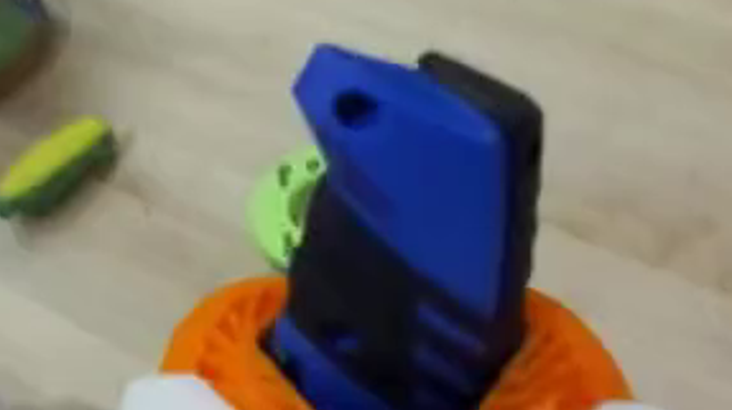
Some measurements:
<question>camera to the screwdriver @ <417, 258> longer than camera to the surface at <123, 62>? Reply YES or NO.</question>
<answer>NO</answer>
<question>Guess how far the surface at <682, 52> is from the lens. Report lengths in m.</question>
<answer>0.616 meters</answer>
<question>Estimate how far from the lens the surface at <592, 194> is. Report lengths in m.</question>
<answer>0.577 meters</answer>
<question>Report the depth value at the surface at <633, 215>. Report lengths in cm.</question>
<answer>56.6 centimeters</answer>
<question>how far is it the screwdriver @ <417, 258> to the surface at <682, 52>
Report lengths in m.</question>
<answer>0.504 meters</answer>
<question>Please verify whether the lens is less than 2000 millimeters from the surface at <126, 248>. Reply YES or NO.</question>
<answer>YES</answer>
